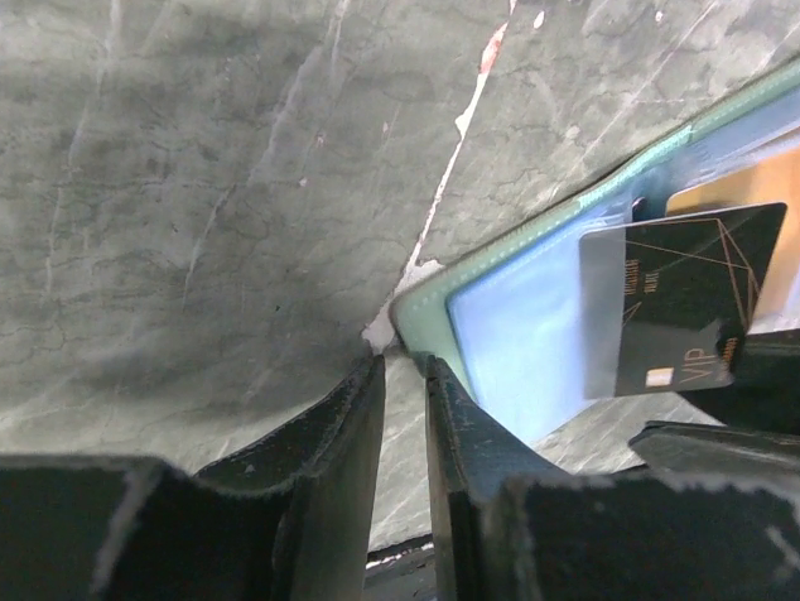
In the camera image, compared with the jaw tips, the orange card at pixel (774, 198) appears higher.
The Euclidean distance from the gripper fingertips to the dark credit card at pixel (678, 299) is 3.6 inches.
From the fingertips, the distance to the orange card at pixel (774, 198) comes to 4.8 inches.
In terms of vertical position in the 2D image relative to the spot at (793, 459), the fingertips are further up.
